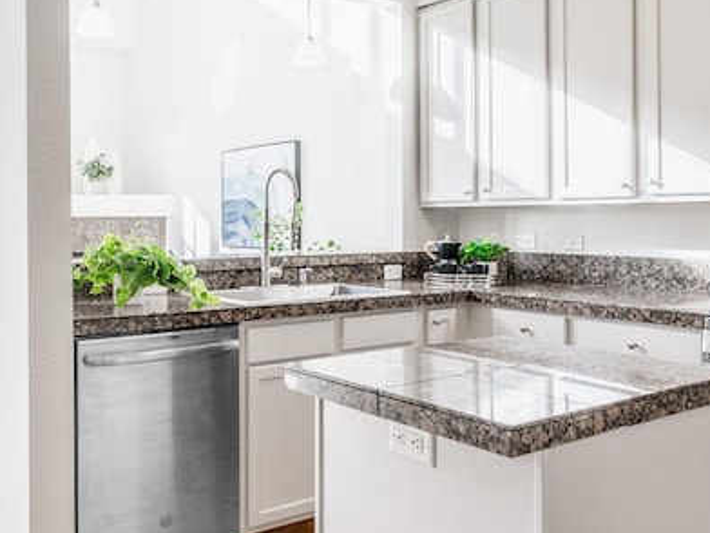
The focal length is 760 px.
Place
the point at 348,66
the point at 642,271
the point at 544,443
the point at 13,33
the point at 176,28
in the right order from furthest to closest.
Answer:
the point at 176,28, the point at 348,66, the point at 642,271, the point at 13,33, the point at 544,443

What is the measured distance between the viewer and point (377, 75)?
4582 millimetres

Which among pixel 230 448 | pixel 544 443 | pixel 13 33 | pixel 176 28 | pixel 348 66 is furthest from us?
pixel 176 28

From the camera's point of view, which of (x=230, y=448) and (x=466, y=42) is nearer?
(x=230, y=448)

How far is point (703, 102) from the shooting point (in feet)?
9.76

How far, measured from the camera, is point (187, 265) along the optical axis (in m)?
2.99

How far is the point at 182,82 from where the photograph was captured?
6956 millimetres

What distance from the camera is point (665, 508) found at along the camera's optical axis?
1431 mm

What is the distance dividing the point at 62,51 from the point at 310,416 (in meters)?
1.55

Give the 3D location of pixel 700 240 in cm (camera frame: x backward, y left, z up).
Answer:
(-332, -141, 11)

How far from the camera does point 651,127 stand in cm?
314

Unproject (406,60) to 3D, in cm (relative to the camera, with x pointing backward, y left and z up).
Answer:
(-397, -26, 107)

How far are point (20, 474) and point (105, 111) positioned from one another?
6.56 m

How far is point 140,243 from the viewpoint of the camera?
282cm

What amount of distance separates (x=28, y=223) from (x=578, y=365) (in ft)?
4.81

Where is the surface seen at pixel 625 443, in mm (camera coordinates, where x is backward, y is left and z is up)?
(-1355, -451, -296)

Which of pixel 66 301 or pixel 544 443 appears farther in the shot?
pixel 66 301

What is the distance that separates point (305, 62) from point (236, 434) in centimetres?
270

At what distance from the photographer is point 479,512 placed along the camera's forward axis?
4.27 feet

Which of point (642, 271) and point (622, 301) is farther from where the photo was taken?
point (642, 271)

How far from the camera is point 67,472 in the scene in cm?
219

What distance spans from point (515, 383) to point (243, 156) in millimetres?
4778

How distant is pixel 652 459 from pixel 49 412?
1.57m
